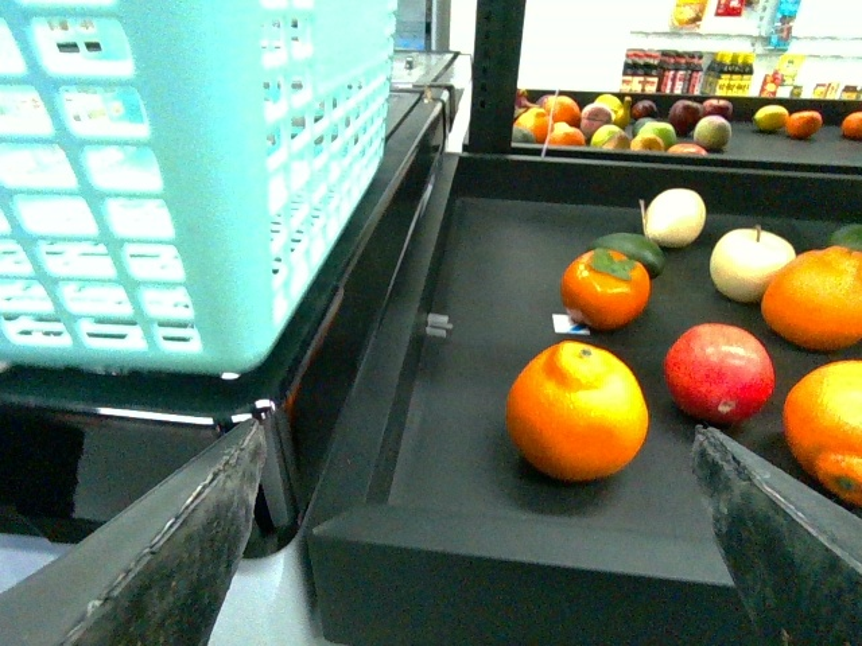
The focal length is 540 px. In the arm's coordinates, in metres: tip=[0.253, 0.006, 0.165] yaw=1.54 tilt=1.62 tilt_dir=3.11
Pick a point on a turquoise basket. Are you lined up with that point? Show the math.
Turquoise basket: pixel (163, 174)
Where the gripper would land if lowered vertically: below the image
Offset right in the image ≈ -0.081 m
Offset up in the image ≈ 0.065 m
Image right, in the arm's axes = (cos(yaw), sin(yaw)) = (cos(1.54), sin(1.54)) = (0.031, 1.000)
Image up, in the arm's axes = (-sin(yaw), cos(yaw)) = (-1.000, 0.031)
Move = offset right × image right + offset up × image up = -0.081 × (0.031, 1.000) + 0.065 × (-1.000, 0.031) = (-0.068, -0.079) m
Goal = tip + move = (0.253, 0.006) + (-0.068, -0.079) = (0.185, -0.073) m
Distance to move = √((-0.068)² + (-0.079)²) = 0.104 m
Lined up (within 0.02 m)? 0.104 ≥ 0.02, so no
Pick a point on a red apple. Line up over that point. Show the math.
Red apple: pixel (719, 374)
Where the gripper would land if lowered vertically: below the image
Offset right in the image ≈ 0.209 m
Offset up in the image ≈ 0.256 m
Image right, in the arm's axes = (cos(yaw), sin(yaw)) = (cos(1.54), sin(1.54)) = (0.031, 1.000)
Image up, in the arm's axes = (-sin(yaw), cos(yaw)) = (-1.000, 0.031)
Move = offset right × image right + offset up × image up = 0.209 × (0.031, 1.000) + 0.256 × (-1.000, 0.031) = (-0.250, 0.217) m
Goal = tip + move = (0.253, 0.006) + (-0.250, 0.217) = (0.003, 0.223) m
Distance to move = √((-0.250)² + 0.217²) = 0.331 m
Lined up before moving (within 0.02 m)? 0.331 ≥ 0.02, so no
